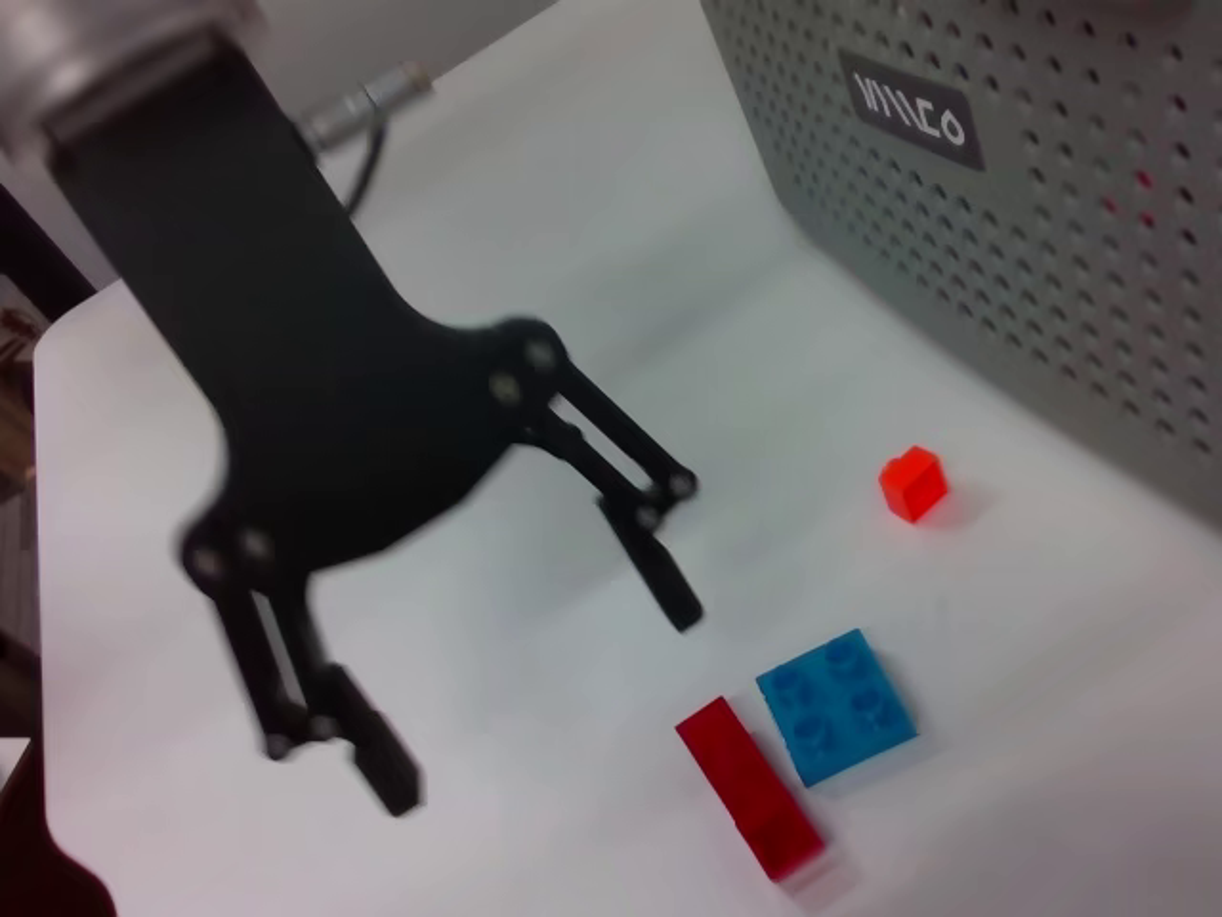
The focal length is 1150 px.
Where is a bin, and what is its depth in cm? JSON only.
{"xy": [1070, 230], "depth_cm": 26.4}
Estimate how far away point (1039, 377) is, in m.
0.324
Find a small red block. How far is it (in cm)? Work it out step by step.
Pixel: (915, 484)
Opposite edges: (885, 499), (944, 470)
Size in the image = √((944 − 885)² + (499 − 470)²) = 66 px
Real size ≈ 1.9 cm
Depth = focal length × real size / size in the image = 1150 × 1.9 / 66 = 33.1 cm
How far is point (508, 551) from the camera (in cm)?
40.0
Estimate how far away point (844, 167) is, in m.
0.353
